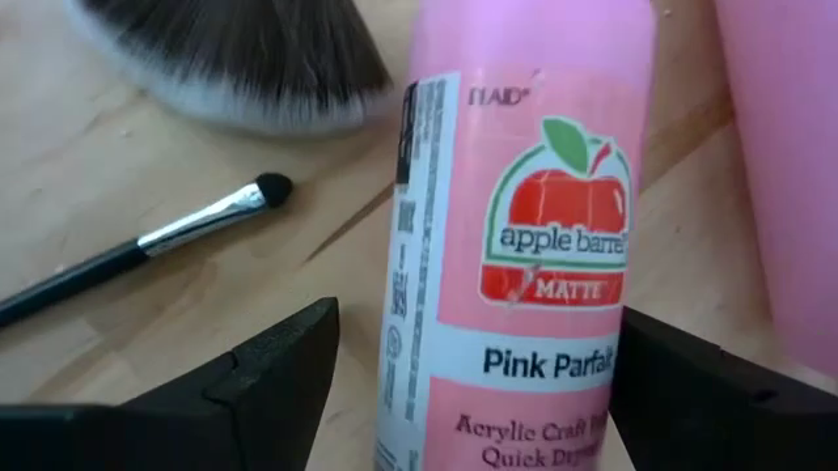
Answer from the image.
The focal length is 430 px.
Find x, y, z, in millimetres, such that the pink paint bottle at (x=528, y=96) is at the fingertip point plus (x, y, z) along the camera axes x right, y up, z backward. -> 6, 42, 43
